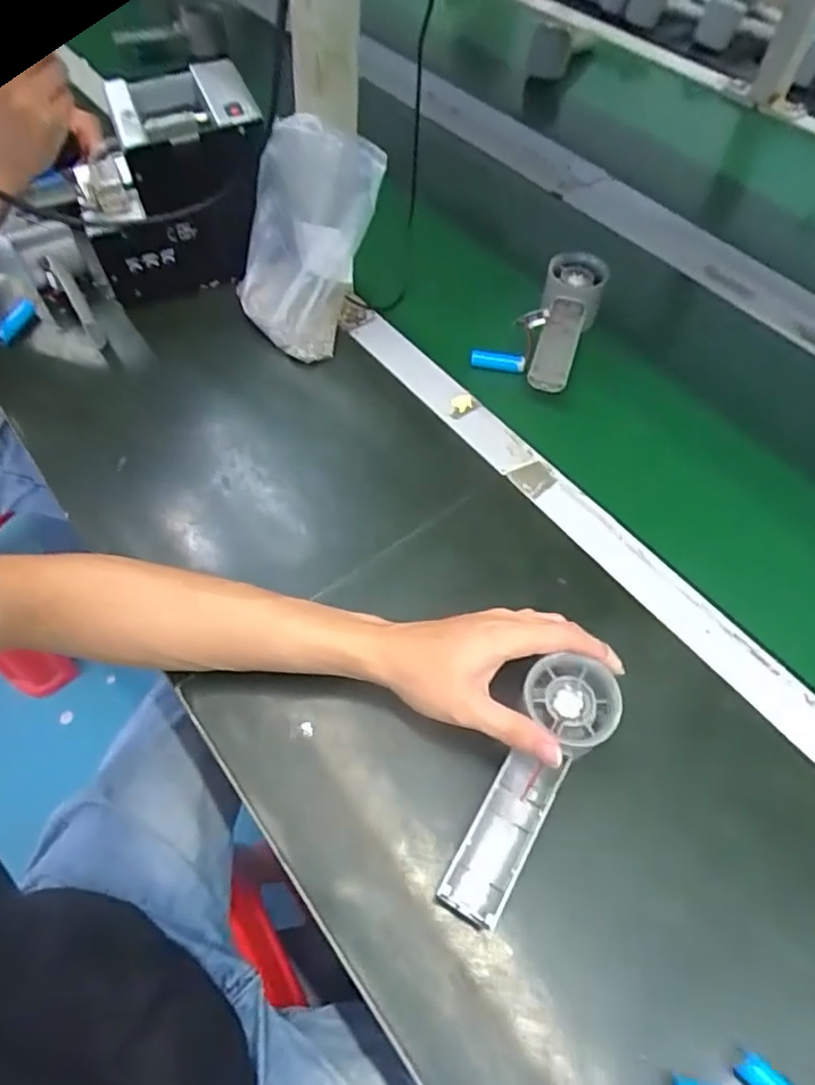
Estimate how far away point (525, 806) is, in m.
0.367
